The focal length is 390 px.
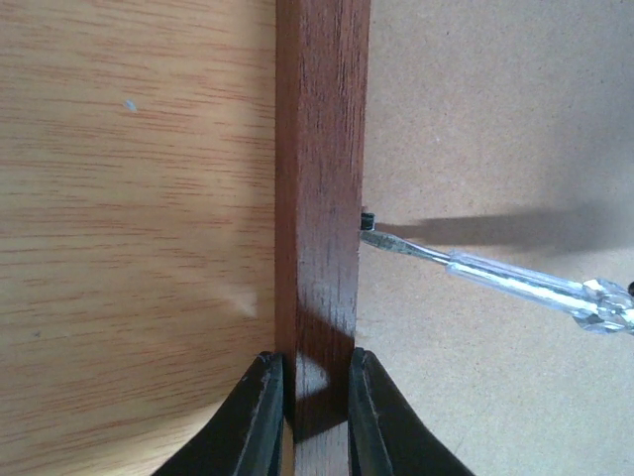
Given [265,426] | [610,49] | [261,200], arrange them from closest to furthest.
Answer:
1. [265,426]
2. [261,200]
3. [610,49]

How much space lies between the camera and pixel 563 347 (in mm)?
140

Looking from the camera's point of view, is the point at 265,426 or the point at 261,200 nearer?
the point at 265,426

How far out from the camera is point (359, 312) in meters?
0.103

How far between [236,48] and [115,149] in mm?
33

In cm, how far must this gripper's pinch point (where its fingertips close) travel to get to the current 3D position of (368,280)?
2.7

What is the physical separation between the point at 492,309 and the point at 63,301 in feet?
0.383

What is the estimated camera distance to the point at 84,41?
71mm

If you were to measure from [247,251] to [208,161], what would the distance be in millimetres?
22

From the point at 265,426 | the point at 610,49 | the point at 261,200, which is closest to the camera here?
the point at 265,426

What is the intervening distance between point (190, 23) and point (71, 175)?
38mm

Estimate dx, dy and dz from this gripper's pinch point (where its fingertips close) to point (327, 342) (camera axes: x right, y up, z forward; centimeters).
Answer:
(0.2, 1.1, -1.1)

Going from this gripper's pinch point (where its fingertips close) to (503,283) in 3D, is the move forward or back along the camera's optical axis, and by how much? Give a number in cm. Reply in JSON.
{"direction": "forward", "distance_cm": 2.1}

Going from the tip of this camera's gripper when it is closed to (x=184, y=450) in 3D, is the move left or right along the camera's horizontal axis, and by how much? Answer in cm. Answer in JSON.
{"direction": "left", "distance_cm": 1.9}

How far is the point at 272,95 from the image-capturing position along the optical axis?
8.7 centimetres

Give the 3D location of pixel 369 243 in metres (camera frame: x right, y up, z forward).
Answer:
(0.014, -0.002, 0.099)

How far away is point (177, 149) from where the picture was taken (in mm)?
81

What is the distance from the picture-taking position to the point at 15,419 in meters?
0.079

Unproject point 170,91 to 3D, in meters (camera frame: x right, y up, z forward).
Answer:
(-0.029, 0.029, 0.079)

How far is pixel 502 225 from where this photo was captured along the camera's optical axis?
117 mm

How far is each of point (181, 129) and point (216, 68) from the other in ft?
0.048

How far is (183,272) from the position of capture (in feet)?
0.285

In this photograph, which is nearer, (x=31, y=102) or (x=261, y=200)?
(x=31, y=102)

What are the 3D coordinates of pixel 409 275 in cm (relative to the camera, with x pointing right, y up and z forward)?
(2.6, -1.1, 10.7)

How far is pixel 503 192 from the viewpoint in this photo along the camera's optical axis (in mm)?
114

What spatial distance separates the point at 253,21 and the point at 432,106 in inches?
1.90

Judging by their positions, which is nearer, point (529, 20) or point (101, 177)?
point (101, 177)
